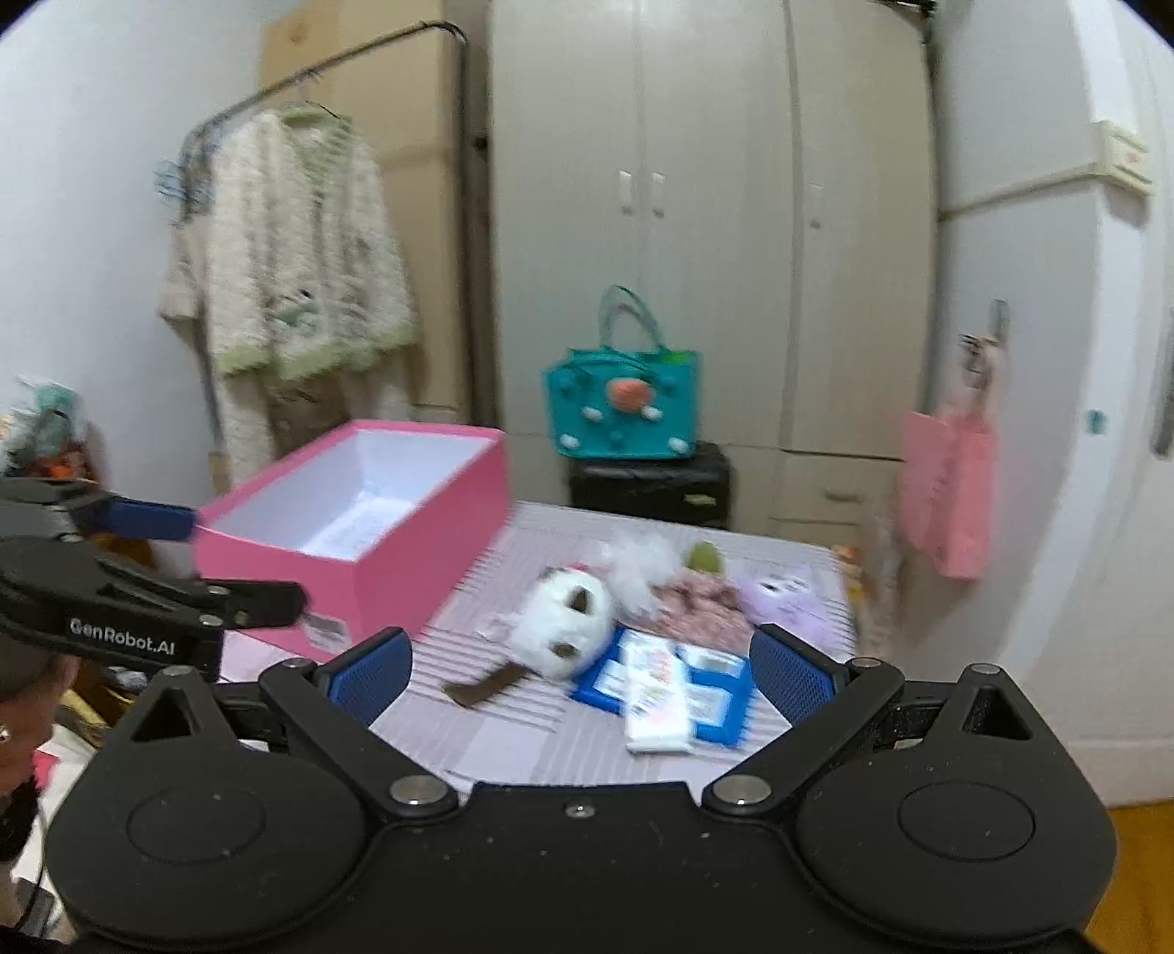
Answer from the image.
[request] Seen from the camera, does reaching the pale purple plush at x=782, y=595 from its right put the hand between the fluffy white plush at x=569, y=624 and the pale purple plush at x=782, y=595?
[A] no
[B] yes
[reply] [A]
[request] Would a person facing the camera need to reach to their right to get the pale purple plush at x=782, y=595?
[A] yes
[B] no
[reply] [B]
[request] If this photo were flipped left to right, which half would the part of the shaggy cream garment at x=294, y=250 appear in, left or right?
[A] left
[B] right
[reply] [B]
